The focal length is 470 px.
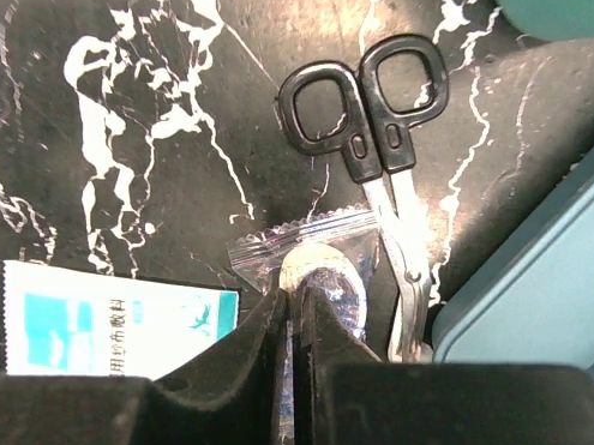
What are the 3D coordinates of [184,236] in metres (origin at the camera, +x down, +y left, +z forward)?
(0.006, 0.046, 0.197)

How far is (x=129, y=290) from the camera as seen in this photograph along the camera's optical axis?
20.3 cm

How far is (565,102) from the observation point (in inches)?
6.84

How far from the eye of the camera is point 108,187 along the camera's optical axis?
193 mm

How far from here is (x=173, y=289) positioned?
20.2 centimetres

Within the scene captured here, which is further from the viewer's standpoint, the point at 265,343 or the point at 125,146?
the point at 125,146

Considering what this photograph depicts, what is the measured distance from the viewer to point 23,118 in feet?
0.62

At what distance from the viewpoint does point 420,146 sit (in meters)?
0.18

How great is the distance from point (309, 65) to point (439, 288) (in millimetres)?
105

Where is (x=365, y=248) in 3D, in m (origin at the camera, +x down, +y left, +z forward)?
(0.009, -0.024, 0.165)

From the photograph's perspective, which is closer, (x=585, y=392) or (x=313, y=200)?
(x=585, y=392)

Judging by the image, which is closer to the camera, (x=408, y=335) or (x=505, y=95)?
(x=505, y=95)

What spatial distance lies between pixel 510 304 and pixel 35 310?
8.09 inches

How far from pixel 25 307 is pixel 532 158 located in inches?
8.67

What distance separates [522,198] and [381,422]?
17.7 centimetres

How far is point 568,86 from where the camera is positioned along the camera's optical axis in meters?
0.17

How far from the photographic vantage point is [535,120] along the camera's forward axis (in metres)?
0.18
